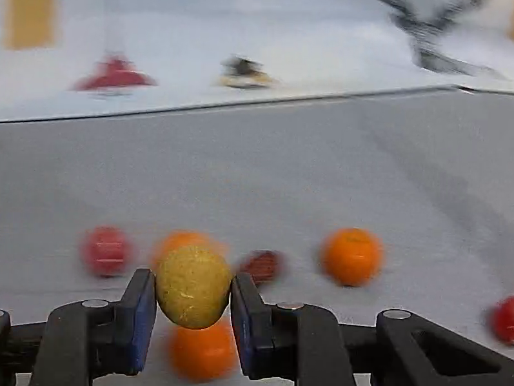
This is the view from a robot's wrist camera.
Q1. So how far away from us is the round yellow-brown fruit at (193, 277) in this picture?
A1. 13.2 centimeters

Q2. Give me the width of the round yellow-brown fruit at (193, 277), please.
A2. 2.0 centimeters

